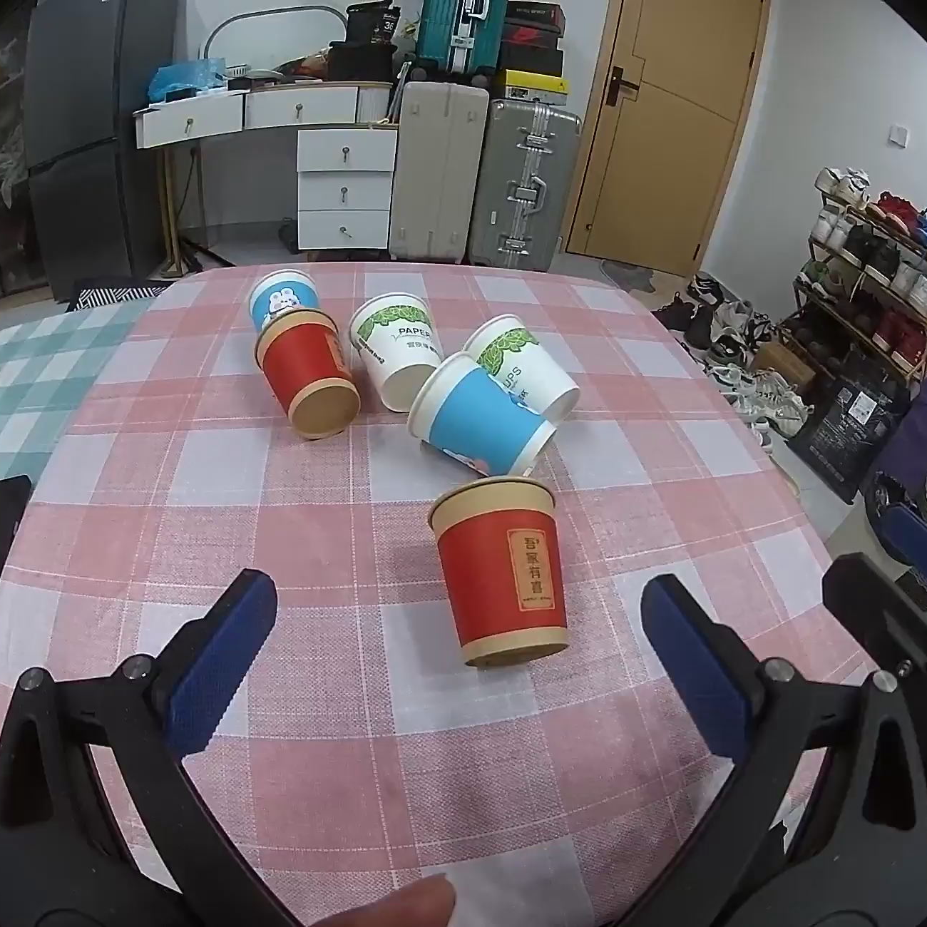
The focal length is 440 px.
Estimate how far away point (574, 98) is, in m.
1.55
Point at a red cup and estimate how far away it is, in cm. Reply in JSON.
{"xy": [502, 571], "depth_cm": 19.5}
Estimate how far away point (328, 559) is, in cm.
24.9
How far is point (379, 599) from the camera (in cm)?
23.7
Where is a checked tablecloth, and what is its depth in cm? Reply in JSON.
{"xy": [341, 749], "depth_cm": 17.2}
